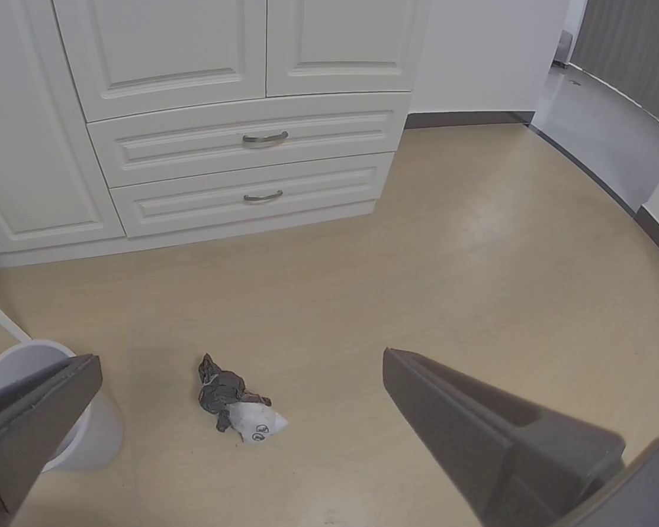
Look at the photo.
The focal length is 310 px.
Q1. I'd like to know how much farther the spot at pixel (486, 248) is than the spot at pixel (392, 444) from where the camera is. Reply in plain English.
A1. Depth difference is 44.3cm.

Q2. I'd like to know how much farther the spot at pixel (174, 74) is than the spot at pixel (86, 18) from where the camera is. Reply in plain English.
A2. Depth difference is 16.1cm.

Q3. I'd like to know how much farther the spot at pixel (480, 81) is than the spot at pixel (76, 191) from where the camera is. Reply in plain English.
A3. Depth difference is 95.1cm.

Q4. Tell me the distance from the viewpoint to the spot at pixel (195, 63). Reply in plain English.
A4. Its depth is about 46.9cm.

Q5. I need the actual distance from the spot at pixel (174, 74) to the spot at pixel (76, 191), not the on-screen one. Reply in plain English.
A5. Best guess: 38.7cm.

